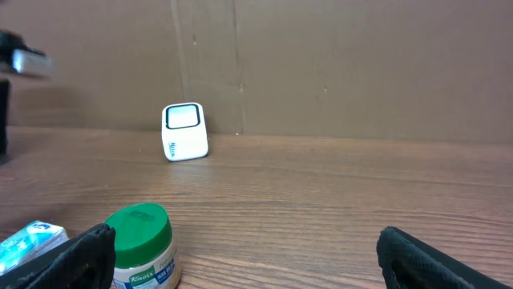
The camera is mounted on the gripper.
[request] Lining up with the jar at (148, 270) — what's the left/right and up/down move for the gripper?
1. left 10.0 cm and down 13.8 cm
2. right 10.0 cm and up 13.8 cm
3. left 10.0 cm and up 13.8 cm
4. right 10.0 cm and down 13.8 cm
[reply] 1. left 10.0 cm and down 13.8 cm
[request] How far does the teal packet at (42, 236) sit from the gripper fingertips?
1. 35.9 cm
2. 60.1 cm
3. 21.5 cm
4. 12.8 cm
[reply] 1. 35.9 cm
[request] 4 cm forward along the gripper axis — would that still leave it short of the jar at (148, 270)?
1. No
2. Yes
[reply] 2. Yes
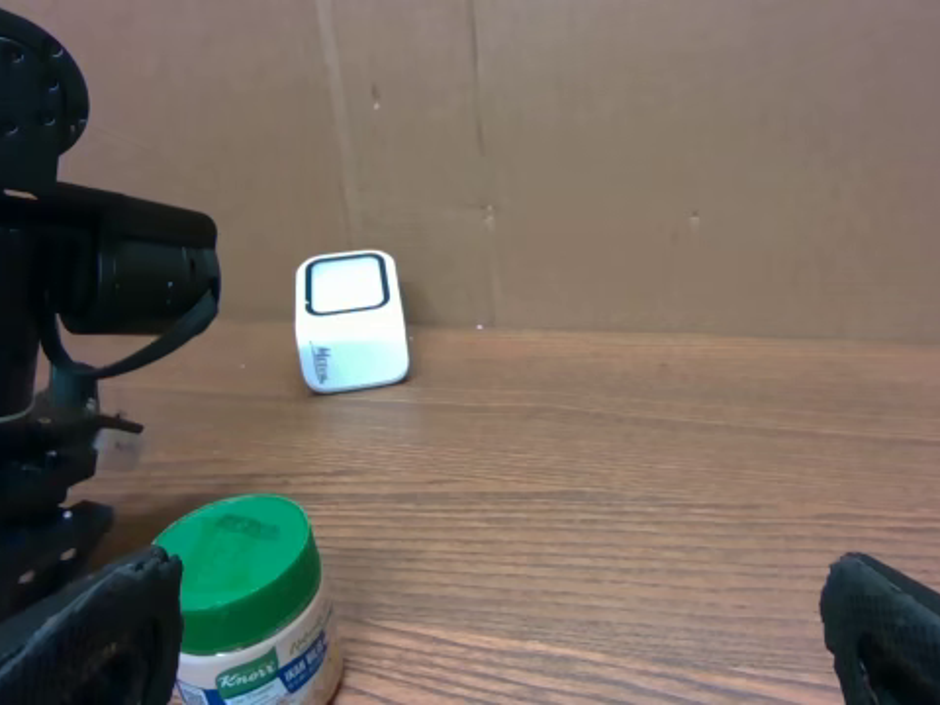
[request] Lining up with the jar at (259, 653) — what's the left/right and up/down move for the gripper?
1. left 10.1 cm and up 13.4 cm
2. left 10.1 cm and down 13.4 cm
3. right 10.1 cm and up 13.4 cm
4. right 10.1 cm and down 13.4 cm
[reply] 2. left 10.1 cm and down 13.4 cm
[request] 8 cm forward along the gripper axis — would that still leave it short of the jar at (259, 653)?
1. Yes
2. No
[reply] 1. Yes
